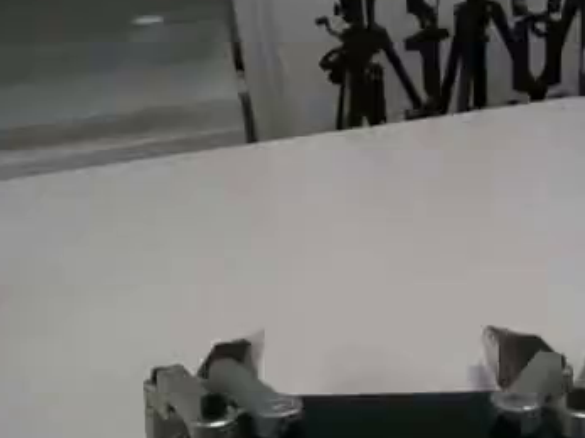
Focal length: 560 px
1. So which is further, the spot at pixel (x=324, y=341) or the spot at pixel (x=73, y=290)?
spot at pixel (x=73, y=290)
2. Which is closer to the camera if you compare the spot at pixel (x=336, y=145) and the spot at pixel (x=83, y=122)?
spot at pixel (x=336, y=145)
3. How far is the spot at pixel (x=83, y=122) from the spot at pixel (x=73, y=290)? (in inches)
46.4
